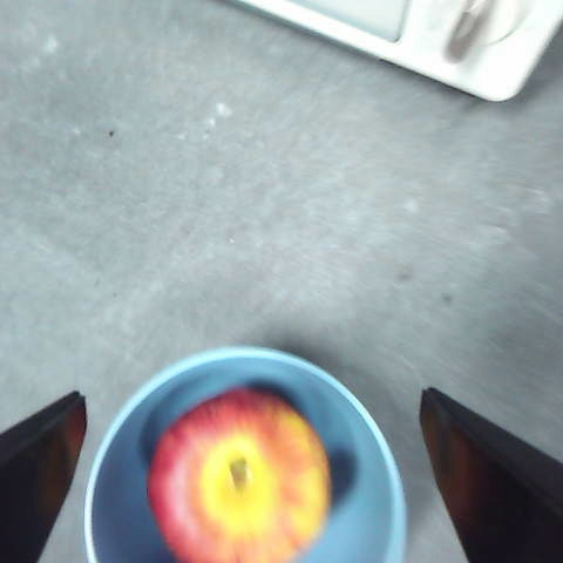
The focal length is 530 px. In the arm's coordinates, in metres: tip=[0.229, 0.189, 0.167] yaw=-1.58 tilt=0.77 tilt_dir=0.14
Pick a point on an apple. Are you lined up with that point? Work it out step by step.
Apple: at (241, 476)
Going straight down, the gripper lands at: (282, 440)
Error right in the image ≈ -0.015 m
Error up in the image ≈ -0.013 m
Image right, in the arm's axes = (cos(yaw), sin(yaw)) = (cos(-1.58), sin(-1.58)) = (-0.009, -1.000)
Image up, in the arm's axes = (-sin(yaw), cos(yaw)) = (1.000, -0.009)
Move = error right * image right + error up * image up = -0.015 * (-0.009, -1.000) + (-0.013) * (1.000, -0.009) = (-0.013, 0.015) m
Goal = tip + move = (0.229, 0.189) + (-0.013, 0.015) = (0.216, 0.204) m
Length of the move = sqrt((-0.013)^2 + 0.015^2) = 0.01985 m
Lined up (within 0.02 m)? 0.01985 < 0.02, so yes
